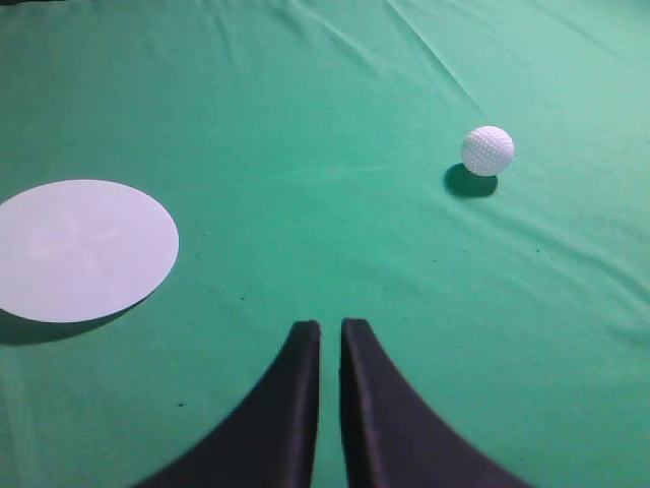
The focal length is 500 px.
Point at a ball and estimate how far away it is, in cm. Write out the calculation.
Position in the image: (489, 146)
Edge pixels: (488, 126), (488, 176)
Apparent size = 176 - 126 = 50 px
True size ≈ 3.8 cm
Distance from the camera = focal length * true size / apparent size = 500 * 3.8 / 50 = 38.0 cm
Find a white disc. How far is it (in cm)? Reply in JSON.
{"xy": [88, 246], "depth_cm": 31.6}
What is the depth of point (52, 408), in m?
0.251
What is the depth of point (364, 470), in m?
0.074
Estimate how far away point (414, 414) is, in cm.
7.9
